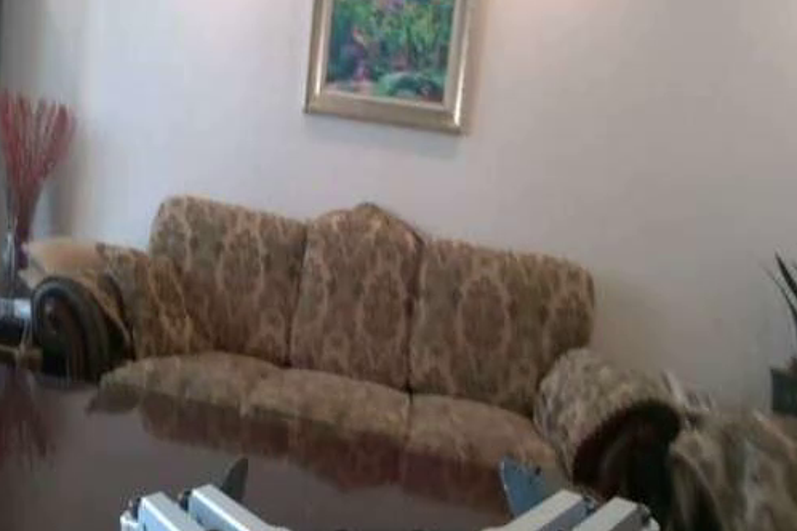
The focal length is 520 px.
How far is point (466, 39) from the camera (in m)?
2.504
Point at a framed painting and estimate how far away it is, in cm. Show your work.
Position in the image: (392, 11)
Edge pixels: (313, 27), (469, 42)
Apparent span = √((469 − 313)² + (42 − 27)²) = 157 px
True span ≈ 77.5 cm
Distance = focal length × true span / apparent span = 520 × 77.5 / 157 = 256.7 cm
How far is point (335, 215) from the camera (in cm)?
246.1
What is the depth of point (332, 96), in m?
2.643
